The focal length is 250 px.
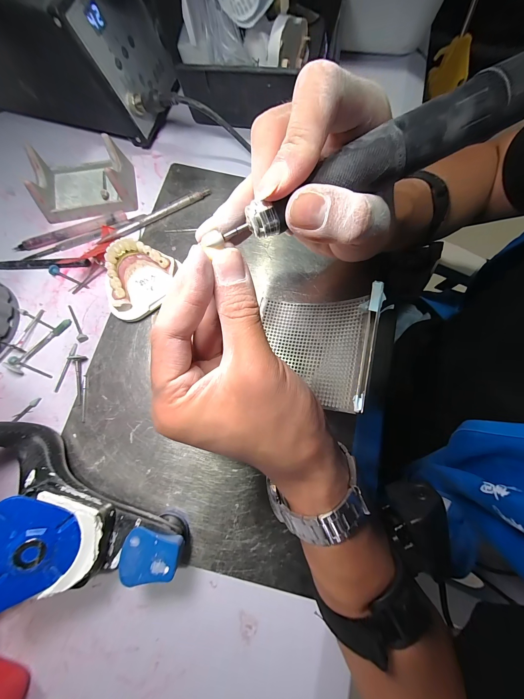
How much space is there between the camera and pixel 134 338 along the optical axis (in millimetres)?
260

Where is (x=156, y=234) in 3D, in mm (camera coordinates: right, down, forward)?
(-120, -130, 287)

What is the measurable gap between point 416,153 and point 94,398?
29.8 centimetres

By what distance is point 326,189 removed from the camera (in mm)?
108

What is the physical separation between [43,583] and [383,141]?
319 mm

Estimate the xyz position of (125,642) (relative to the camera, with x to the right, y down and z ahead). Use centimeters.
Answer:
(-10.8, 23.2, 20.1)

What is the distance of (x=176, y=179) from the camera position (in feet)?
1.004

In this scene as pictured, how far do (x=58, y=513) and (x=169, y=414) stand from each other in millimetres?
139

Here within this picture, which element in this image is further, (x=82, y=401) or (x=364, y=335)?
(x=82, y=401)

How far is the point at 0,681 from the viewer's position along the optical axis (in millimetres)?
184

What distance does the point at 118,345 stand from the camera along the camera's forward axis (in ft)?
0.845

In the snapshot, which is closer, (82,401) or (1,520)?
(1,520)

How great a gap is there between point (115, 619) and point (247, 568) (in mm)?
111

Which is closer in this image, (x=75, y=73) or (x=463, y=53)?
(x=75, y=73)

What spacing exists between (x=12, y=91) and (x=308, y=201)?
0.418 meters

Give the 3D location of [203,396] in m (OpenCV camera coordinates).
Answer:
(-0.028, 0.022, 0.121)

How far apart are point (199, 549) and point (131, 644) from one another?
0.266 ft

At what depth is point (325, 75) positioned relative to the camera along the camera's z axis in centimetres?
9.4

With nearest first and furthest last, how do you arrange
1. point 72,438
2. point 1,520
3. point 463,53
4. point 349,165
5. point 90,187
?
point 349,165
point 1,520
point 72,438
point 90,187
point 463,53

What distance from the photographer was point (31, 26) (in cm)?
22.4

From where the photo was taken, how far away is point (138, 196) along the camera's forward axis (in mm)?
300

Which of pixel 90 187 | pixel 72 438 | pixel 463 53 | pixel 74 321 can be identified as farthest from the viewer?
pixel 463 53

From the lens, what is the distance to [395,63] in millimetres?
353
